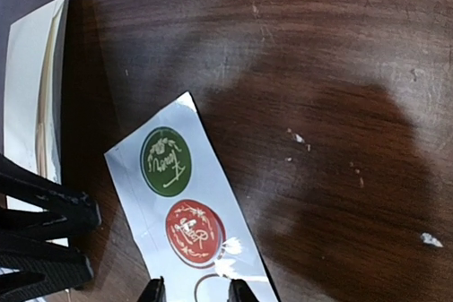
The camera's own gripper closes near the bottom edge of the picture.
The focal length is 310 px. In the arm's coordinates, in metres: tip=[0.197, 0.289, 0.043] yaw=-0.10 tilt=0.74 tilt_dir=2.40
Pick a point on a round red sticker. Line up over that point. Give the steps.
Round red sticker: pixel (194, 228)
Where the gripper would land: (243, 261)
Gap right in the image ≈ -0.024 m
Gap up in the image ≈ 0.012 m
Image right, in the arm's axes = (cos(yaw), sin(yaw)) = (cos(-0.10), sin(-0.10)) = (0.995, -0.100)
Image up, in the arm's axes = (-sin(yaw), cos(yaw)) = (0.100, 0.995)
Move = gap right × image right + gap up × image up = -0.024 × (0.995, -0.100) + 0.012 × (0.100, 0.995) = (-0.023, 0.014) m
Goal = tip + move = (0.197, 0.289) + (-0.023, 0.014) = (0.174, 0.303) m
Length of the move = √((-0.023)² + 0.014²) = 0.027 m
Lined up before the move (within 0.02 m)? 0.027 ≥ 0.02, so no
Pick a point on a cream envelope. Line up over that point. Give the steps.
Cream envelope: pixel (32, 83)
Where the gripper would land: (243, 261)
Gap right in the image ≈ -0.175 m
Gap up in the image ≈ 0.096 m
Image right, in the arm's axes = (cos(yaw), sin(yaw)) = (cos(-0.10), sin(-0.10)) = (0.995, -0.100)
Image up, in the arm's axes = (-sin(yaw), cos(yaw)) = (0.100, 0.995)
Move = gap right × image right + gap up × image up = -0.175 × (0.995, -0.100) + 0.096 × (0.100, 0.995) = (-0.165, 0.113) m
Goal = tip + move = (0.197, 0.289) + (-0.165, 0.113) = (0.032, 0.402) m
Length of the move = √((-0.165)² + 0.113²) = 0.200 m
Lined up before the move (within 0.02 m)? 0.200 ≥ 0.02, so no
